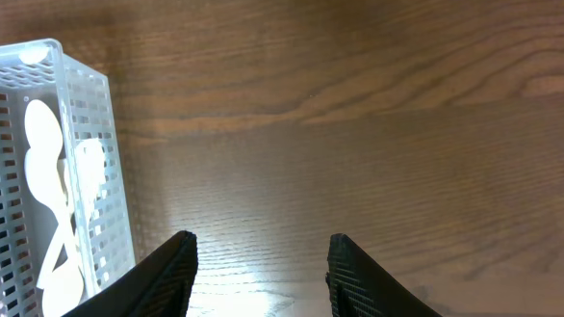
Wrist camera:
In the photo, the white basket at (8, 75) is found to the left of the gripper.
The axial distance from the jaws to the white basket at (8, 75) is 0.204m.
